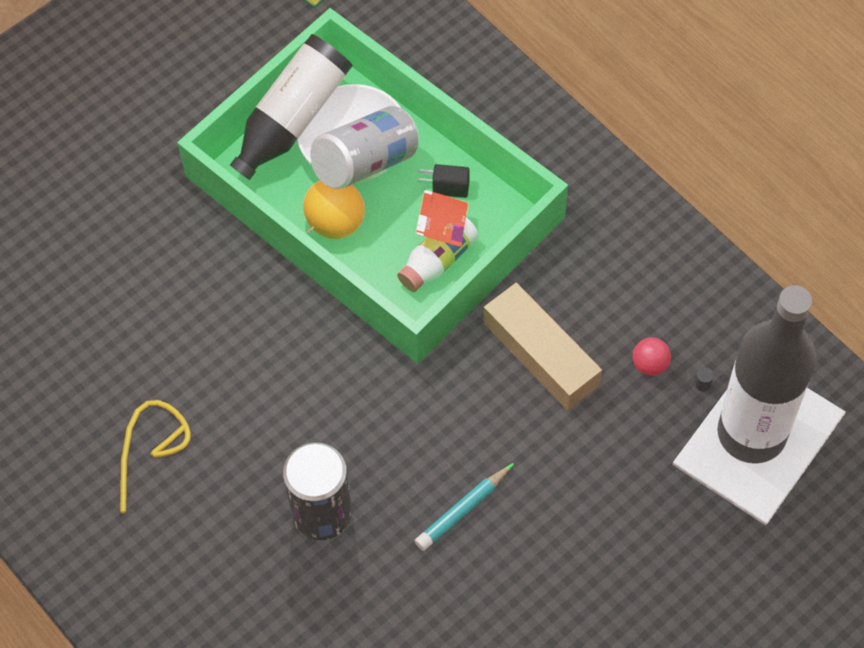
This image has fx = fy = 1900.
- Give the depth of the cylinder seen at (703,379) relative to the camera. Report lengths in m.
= 2.1
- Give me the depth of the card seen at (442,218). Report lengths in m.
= 2.2
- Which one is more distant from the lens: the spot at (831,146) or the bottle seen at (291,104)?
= spot at (831,146)
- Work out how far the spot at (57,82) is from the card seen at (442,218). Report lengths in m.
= 0.5
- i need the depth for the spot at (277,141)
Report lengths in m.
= 2.2
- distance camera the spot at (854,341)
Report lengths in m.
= 3.1
